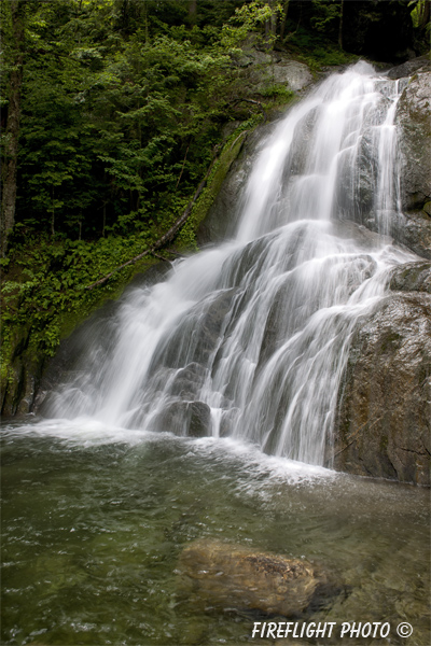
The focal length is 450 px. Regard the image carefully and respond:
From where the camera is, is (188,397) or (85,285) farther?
(85,285)

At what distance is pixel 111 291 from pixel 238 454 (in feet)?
18.2

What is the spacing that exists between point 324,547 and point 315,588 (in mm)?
619

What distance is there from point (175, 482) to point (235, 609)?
214cm

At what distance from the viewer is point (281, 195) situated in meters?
10.9

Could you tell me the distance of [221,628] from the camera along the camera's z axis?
282 cm

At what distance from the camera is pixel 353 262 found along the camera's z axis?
738cm

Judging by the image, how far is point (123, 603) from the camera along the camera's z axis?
3049 millimetres

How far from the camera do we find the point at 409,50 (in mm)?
18328

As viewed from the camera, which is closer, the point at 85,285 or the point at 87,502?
the point at 87,502

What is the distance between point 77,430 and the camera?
725cm

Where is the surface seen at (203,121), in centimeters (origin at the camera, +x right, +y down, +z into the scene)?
(-38, -618, 1366)

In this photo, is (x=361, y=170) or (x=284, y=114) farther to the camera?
(x=284, y=114)

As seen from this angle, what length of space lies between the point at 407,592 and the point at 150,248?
365 inches

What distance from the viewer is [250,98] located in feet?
46.5

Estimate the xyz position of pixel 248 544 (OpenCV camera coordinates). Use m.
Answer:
(0.27, 1.83, 3.68)

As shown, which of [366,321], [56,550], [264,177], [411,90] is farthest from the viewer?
[264,177]

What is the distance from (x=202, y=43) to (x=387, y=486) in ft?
55.7

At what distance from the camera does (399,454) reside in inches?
191

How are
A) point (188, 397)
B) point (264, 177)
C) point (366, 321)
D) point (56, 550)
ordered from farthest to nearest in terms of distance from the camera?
1. point (264, 177)
2. point (188, 397)
3. point (366, 321)
4. point (56, 550)

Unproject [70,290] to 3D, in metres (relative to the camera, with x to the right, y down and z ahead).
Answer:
(-3.23, -0.73, 9.95)

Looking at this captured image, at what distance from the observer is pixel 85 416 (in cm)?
799

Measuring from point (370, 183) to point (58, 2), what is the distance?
8.89 metres
